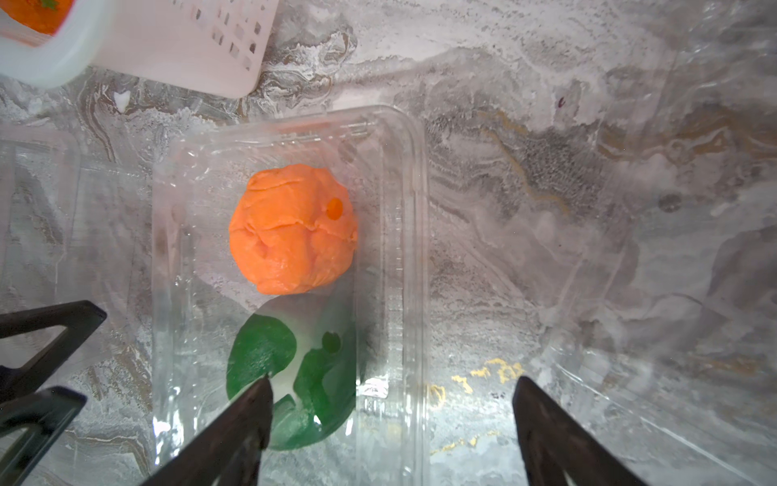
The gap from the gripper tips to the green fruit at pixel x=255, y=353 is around 7.3 cm.
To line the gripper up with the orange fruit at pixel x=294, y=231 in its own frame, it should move 4.4 cm to the left and 3.5 cm up.
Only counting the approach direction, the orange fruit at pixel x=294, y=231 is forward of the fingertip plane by 4.9 cm.
